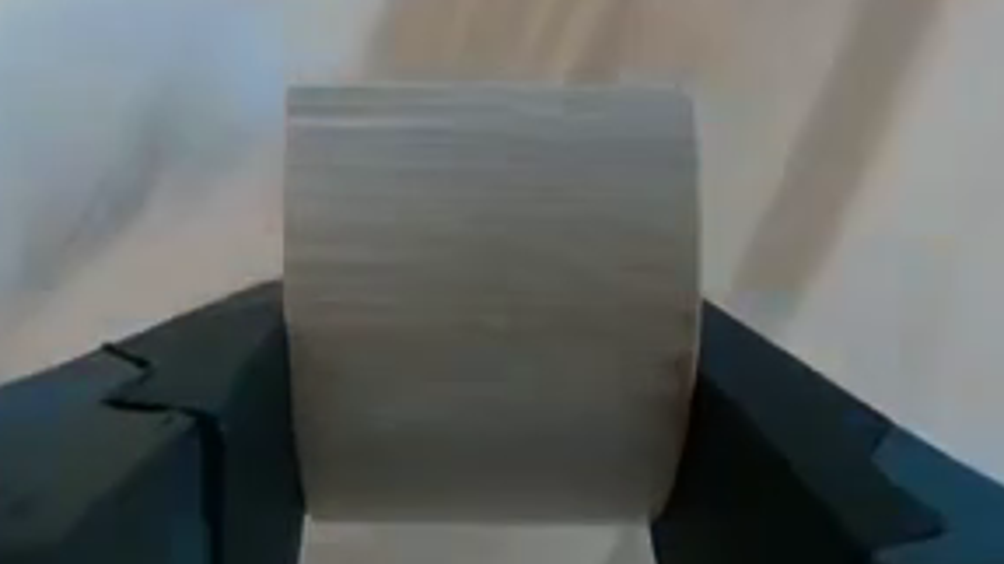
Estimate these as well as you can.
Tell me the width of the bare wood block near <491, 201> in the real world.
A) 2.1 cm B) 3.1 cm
B)
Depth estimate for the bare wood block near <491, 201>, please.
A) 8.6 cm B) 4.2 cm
A)
